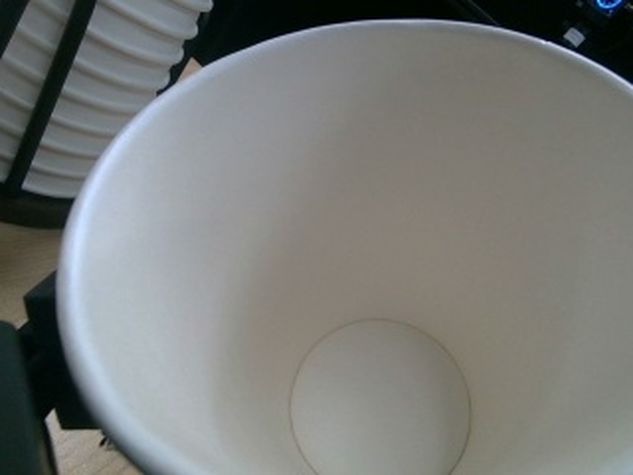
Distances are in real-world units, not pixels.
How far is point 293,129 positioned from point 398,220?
0.041 metres

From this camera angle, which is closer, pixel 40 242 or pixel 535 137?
pixel 535 137

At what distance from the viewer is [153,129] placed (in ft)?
0.267

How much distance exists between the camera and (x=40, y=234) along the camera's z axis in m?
0.216

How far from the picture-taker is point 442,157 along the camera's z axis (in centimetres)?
10.6

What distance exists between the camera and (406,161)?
0.363 feet

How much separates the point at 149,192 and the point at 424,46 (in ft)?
0.218

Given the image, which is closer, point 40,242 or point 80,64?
point 80,64

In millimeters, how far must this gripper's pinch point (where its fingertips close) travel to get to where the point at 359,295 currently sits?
32

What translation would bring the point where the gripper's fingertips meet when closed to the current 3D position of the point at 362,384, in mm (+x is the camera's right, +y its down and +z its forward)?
(2, 41, 27)

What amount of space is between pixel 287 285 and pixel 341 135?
0.153 feet

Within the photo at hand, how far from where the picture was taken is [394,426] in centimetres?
13.2

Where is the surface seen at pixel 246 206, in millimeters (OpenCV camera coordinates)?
(-17, -7, 105)

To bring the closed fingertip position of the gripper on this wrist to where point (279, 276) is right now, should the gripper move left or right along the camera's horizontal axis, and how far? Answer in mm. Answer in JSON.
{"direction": "left", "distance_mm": 24}

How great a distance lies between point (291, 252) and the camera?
0.400ft

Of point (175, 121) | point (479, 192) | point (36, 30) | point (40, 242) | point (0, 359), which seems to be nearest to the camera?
point (0, 359)

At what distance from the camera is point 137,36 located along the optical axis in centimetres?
18.6

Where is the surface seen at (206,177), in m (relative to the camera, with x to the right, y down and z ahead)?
(-0.024, -0.013, 0.094)

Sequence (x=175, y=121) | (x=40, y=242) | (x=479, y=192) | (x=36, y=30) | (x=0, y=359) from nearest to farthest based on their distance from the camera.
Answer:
(x=0, y=359) → (x=175, y=121) → (x=479, y=192) → (x=36, y=30) → (x=40, y=242)

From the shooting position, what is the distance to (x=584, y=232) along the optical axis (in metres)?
0.085

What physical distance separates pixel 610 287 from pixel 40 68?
0.688 feet

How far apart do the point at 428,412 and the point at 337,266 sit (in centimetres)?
5.4

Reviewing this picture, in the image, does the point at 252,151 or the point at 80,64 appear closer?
the point at 252,151

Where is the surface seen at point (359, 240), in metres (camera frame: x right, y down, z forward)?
(0.013, 0.001, 0.129)

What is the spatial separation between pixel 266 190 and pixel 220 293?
27 millimetres

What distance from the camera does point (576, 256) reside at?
3.42 inches

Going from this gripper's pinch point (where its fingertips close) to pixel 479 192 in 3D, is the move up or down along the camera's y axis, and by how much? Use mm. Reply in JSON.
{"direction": "up", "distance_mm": 18}
